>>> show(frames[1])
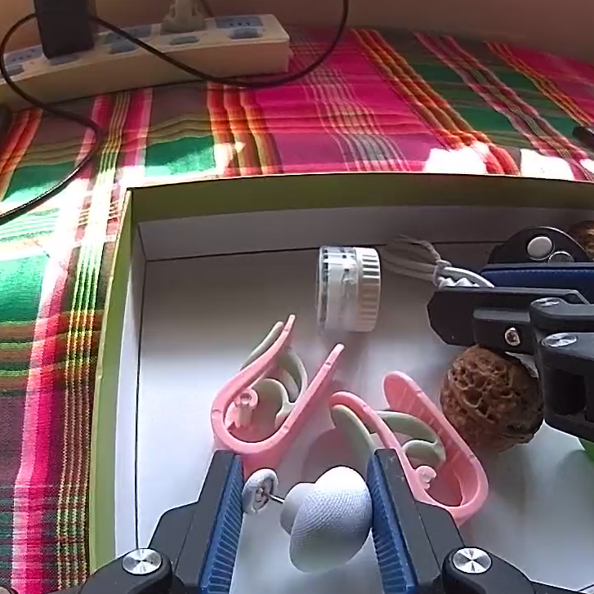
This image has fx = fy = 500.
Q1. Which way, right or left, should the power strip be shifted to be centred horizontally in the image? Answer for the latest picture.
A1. Right

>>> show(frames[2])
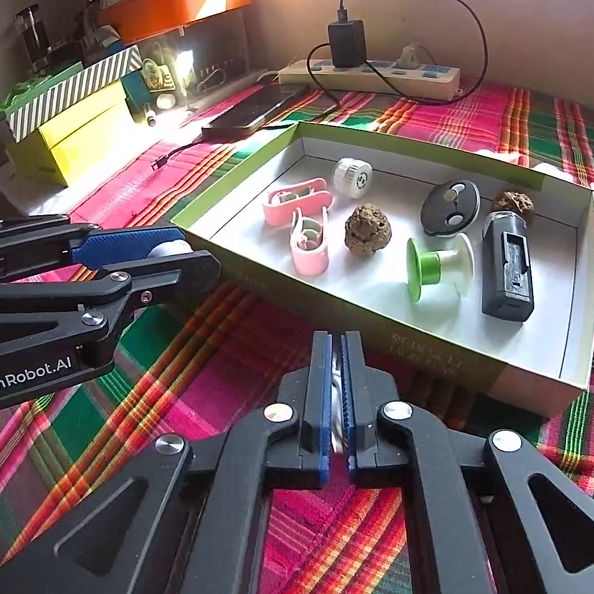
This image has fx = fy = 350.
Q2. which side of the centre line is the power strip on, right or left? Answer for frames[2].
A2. Right

